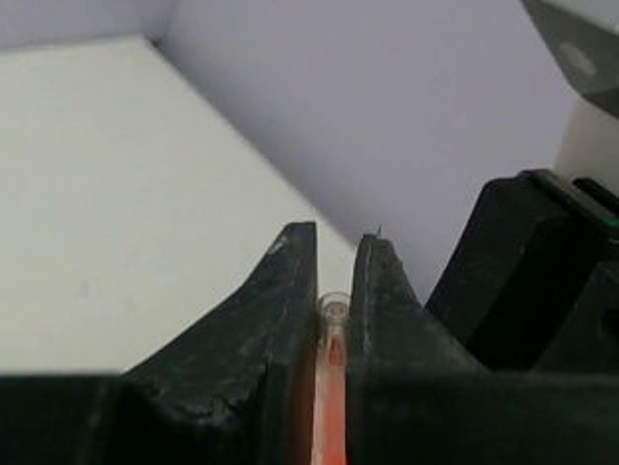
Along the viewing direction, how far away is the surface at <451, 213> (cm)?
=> It's 80.4cm away.
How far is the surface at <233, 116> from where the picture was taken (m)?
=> The surface at <233, 116> sits about 0.948m away.
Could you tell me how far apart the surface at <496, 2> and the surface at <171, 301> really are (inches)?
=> About 15.7in, straight-line.
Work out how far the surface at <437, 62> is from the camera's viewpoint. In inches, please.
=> Maybe 30.1in.
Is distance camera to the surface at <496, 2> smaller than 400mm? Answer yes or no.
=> no
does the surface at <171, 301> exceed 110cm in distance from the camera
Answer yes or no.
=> no
